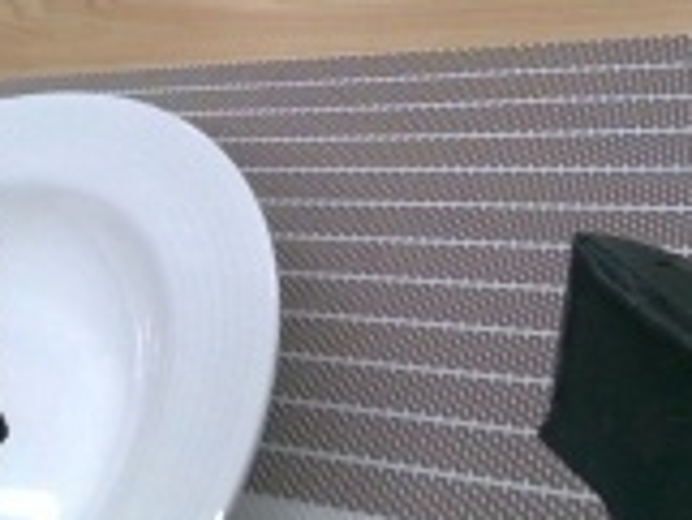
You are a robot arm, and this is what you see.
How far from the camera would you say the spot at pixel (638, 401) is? 9.0 cm.
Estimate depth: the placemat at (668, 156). 24.6 cm.
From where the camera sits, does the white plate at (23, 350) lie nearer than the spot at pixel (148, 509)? No.
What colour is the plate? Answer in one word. white
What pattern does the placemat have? thin pale stripes
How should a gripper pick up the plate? Grip it gently but firmly by the rim and keep it level as you lift.
